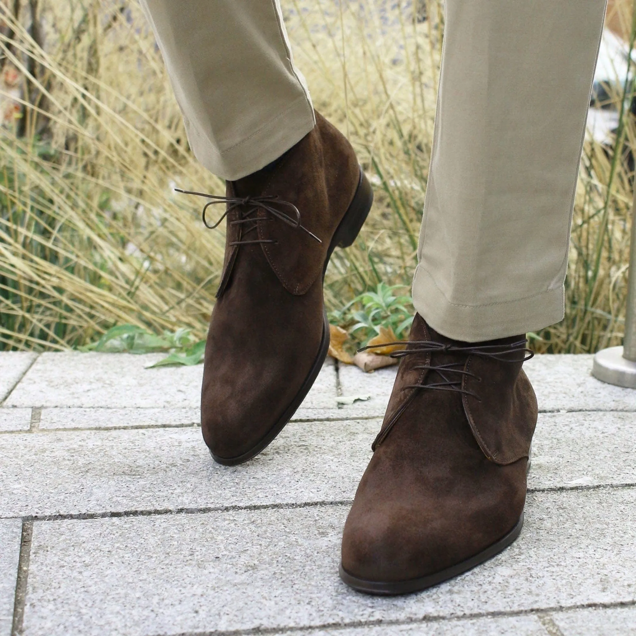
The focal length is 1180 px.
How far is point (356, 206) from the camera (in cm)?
100.6
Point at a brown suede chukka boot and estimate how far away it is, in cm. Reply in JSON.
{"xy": [277, 288], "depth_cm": 89.8}
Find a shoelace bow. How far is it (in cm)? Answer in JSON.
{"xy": [459, 365], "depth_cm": 77.9}
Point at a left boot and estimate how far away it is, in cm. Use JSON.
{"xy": [443, 465], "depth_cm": 76.5}
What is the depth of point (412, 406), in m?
0.78
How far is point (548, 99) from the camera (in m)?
0.72
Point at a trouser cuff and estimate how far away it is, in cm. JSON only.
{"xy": [484, 314], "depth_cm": 75.3}
